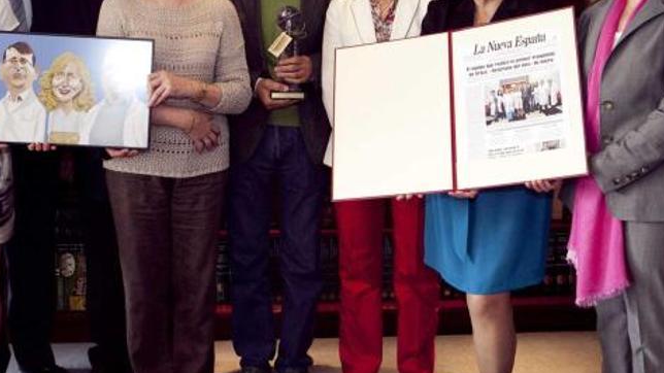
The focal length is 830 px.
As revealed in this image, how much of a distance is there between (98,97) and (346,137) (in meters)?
0.73

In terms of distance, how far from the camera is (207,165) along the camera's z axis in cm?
249

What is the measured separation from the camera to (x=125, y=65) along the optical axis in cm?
233

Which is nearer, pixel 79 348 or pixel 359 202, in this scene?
pixel 359 202

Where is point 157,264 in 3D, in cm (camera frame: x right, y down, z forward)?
(-54, 24, 254)

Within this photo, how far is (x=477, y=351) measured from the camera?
2475mm

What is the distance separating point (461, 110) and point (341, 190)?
16.0 inches

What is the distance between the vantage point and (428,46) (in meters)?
2.34

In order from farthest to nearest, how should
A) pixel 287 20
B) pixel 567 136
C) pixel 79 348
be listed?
pixel 79 348 > pixel 287 20 > pixel 567 136

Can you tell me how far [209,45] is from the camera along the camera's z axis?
245 cm

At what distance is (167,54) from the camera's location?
7.93ft

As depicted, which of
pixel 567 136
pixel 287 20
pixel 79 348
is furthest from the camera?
pixel 79 348

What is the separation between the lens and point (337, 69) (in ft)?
8.05

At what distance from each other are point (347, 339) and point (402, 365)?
0.68ft

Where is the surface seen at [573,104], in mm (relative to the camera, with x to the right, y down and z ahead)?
(602, -205, 2089)

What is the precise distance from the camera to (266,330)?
2.91m

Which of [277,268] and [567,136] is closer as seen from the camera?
[567,136]

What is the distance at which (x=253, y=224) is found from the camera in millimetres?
2793

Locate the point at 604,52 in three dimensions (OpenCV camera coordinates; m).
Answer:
(0.70, -0.35, 2.16)

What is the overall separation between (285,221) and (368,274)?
0.34 metres

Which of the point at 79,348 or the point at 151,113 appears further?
the point at 79,348

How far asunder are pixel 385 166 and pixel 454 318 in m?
1.34

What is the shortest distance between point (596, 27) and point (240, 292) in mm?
1437
